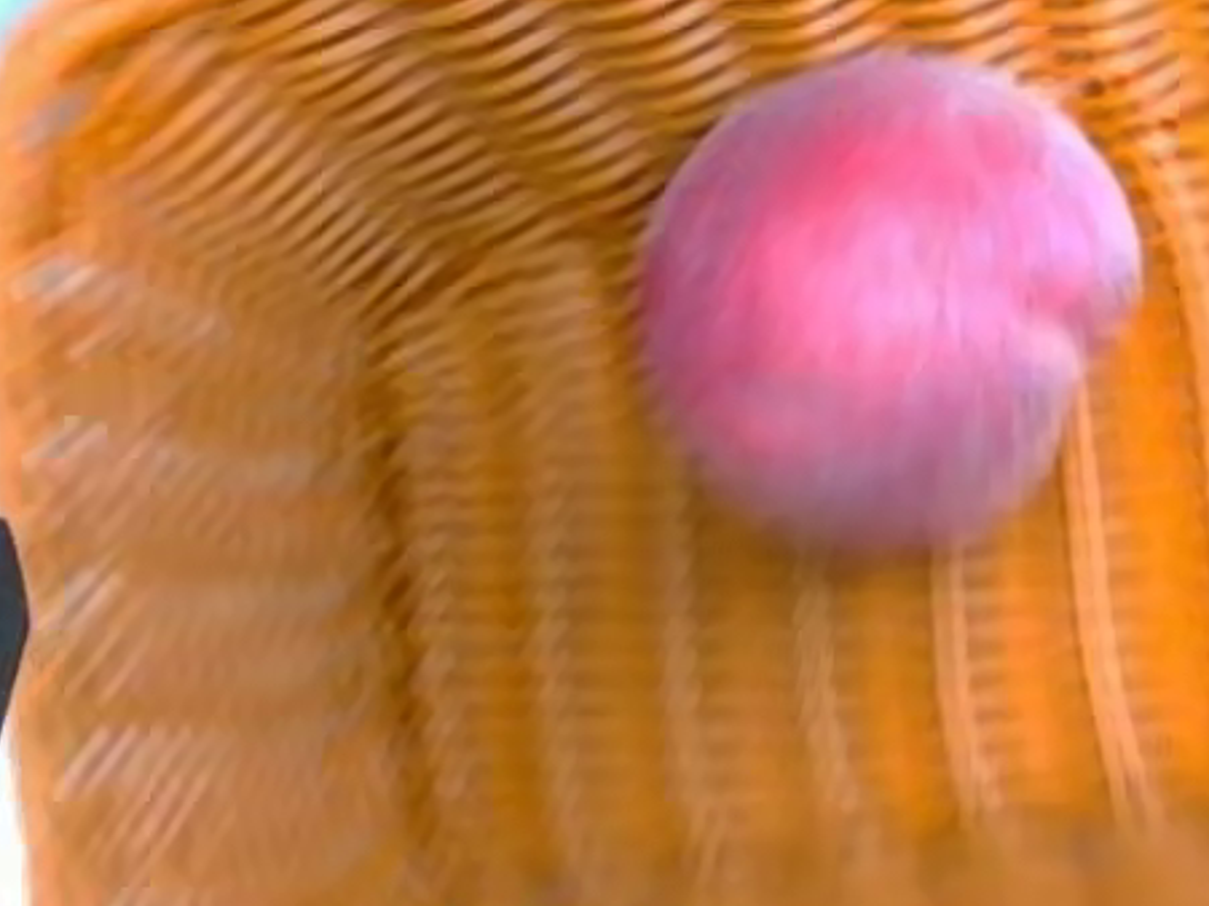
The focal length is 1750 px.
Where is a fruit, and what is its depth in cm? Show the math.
Pixel: (888, 301)
Opposite edges: (761, 520), (988, 67)
Size in pixels = √((988 - 761)² + (520 - 67)²) = 507 px
Real size ≈ 7.3 cm
Distance = focal length × real size / size in pixels = 1750 × 7.3 / 507 = 25.2 cm
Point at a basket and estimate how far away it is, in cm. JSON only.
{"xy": [282, 757], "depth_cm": 30.2}
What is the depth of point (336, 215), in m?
0.322
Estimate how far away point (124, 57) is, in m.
0.288
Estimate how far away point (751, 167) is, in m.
0.248
